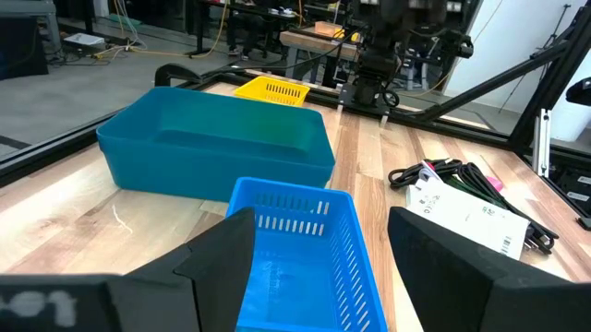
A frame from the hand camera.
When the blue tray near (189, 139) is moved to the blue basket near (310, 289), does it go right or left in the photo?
right
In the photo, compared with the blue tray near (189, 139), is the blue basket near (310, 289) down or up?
down
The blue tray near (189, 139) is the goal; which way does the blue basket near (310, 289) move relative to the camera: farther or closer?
farther
